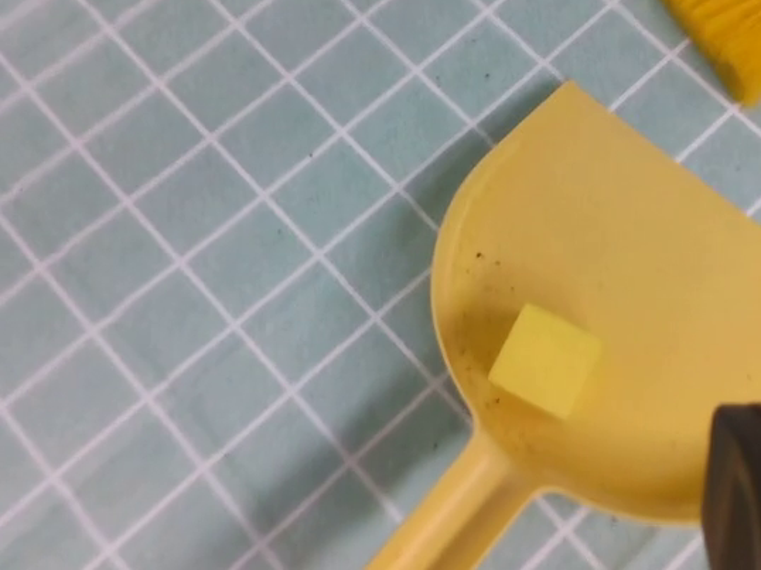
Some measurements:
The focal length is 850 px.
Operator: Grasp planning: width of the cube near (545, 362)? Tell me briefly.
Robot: About 3.8 cm across.
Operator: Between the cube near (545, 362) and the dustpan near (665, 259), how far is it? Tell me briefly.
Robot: 7.8 cm
